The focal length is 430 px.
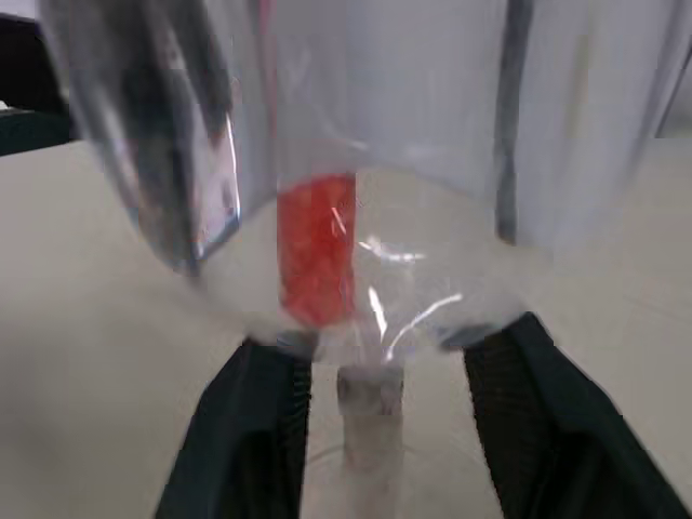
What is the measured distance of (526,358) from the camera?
6.9cm

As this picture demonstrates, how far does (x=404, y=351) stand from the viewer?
7.9 cm

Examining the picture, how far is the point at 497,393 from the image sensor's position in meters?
0.07

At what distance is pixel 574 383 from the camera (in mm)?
66

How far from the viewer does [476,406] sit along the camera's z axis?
7.7 cm

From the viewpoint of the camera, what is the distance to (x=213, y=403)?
2.59 inches

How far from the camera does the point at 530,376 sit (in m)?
0.07

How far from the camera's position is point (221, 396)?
66mm

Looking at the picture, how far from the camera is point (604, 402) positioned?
64 mm

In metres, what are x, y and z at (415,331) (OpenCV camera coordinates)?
(0.013, 0.013, 0.077)
